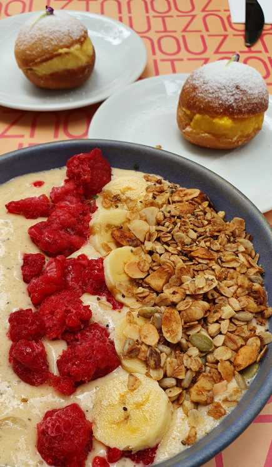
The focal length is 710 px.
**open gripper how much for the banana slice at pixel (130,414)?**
roughly 3.2 centimetres

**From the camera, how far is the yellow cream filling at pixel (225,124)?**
roughly 42.5 centimetres

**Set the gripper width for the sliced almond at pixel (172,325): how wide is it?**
roughly 0.9 centimetres

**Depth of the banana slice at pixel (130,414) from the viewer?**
roughly 29.9 centimetres

